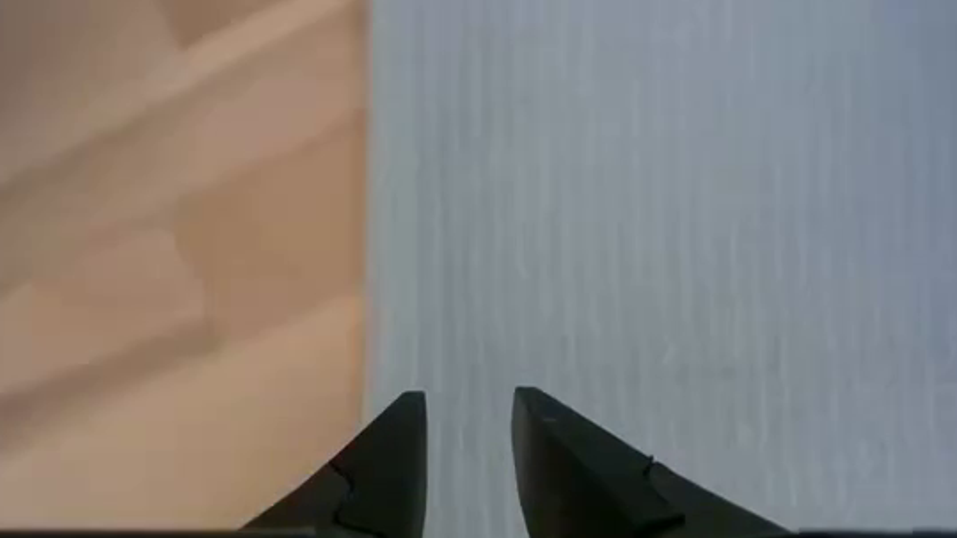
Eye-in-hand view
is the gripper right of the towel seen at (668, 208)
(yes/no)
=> No
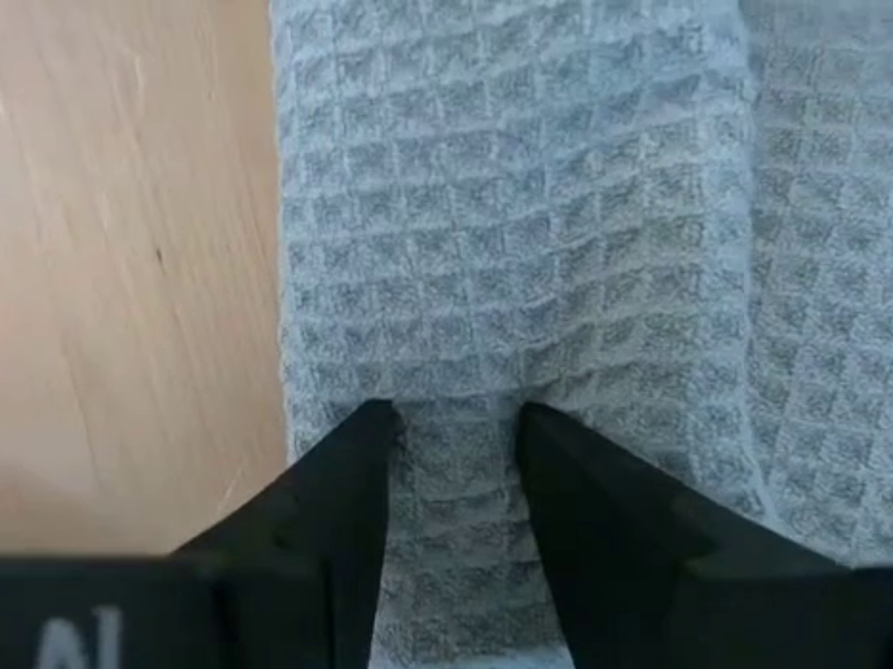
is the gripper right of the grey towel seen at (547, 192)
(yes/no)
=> No
